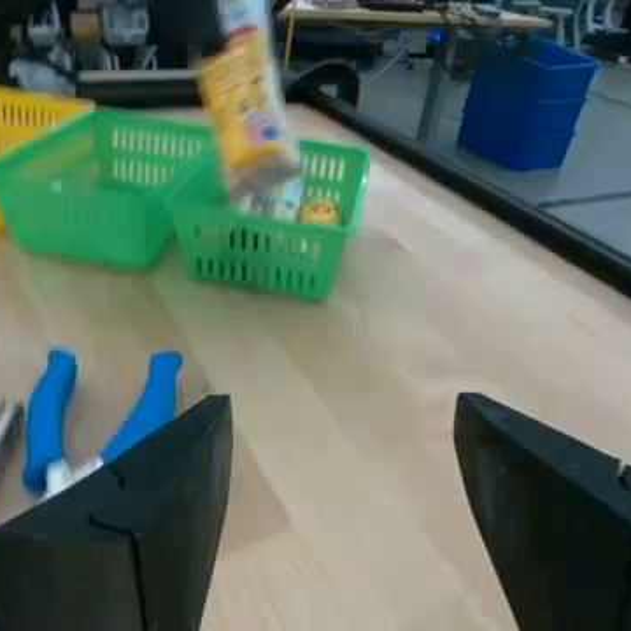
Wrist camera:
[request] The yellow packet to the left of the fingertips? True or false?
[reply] true
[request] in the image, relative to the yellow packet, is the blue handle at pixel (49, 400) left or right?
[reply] left
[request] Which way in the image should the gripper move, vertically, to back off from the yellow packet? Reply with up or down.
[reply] down
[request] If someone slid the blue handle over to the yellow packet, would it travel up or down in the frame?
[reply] up
